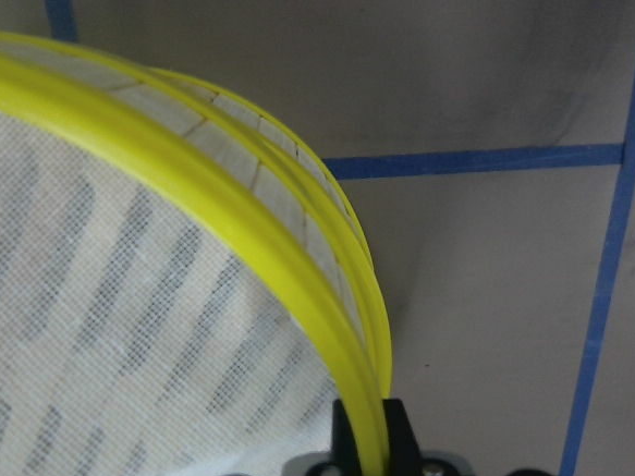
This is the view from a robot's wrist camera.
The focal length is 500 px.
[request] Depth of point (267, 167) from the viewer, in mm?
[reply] 129
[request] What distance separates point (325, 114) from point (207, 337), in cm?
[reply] 11.3
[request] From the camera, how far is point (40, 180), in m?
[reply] 0.129
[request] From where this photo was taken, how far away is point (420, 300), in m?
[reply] 0.251
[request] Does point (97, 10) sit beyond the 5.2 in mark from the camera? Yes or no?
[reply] yes
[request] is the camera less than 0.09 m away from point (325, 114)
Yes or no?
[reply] no
